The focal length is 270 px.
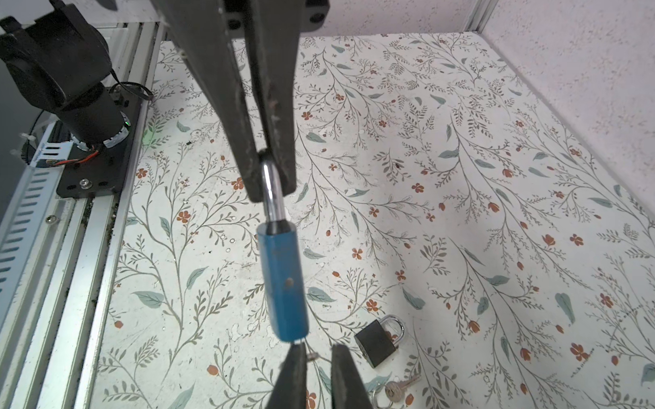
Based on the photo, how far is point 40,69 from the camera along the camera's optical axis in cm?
25.5

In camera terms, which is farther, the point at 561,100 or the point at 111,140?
the point at 561,100

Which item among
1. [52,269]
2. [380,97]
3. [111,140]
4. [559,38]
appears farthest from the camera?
[559,38]

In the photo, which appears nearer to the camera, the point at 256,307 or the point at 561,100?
the point at 256,307

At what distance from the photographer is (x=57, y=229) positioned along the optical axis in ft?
0.978

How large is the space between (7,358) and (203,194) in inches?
8.73

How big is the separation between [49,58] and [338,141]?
13.21 inches

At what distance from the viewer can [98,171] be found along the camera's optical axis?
0.336 meters

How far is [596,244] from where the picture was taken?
1.202 feet

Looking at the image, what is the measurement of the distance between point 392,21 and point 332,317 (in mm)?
668

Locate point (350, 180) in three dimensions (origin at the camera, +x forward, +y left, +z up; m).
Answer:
(0.383, -0.032, 0.032)

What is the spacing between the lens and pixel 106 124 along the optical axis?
1.121ft

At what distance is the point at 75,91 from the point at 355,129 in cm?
35.1

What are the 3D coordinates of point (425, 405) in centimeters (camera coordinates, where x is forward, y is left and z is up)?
(25.2, -9.0, -17.5)

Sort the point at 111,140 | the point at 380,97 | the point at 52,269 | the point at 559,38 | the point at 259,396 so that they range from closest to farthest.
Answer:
the point at 259,396 < the point at 52,269 < the point at 111,140 < the point at 380,97 < the point at 559,38

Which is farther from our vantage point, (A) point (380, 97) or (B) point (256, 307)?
(A) point (380, 97)

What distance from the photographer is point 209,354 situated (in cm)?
25.4

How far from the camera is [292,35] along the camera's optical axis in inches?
3.29

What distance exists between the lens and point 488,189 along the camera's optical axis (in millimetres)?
400

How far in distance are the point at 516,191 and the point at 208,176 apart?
1.443 ft

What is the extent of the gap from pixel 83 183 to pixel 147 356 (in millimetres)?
216

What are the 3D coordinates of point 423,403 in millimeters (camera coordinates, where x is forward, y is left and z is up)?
(252, -88, -173)

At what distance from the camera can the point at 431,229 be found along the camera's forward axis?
353 mm
